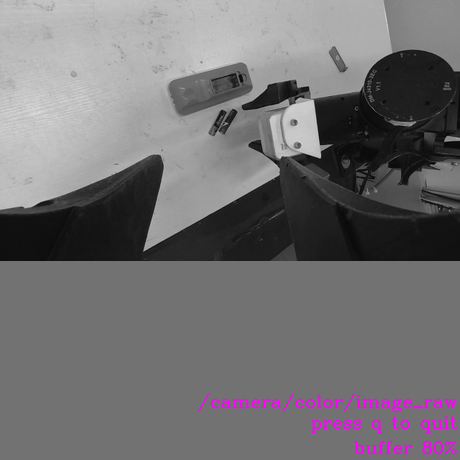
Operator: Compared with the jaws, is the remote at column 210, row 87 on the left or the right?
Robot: left
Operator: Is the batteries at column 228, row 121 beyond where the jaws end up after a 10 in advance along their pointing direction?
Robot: no
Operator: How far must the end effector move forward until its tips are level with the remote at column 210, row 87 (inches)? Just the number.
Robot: 7.1
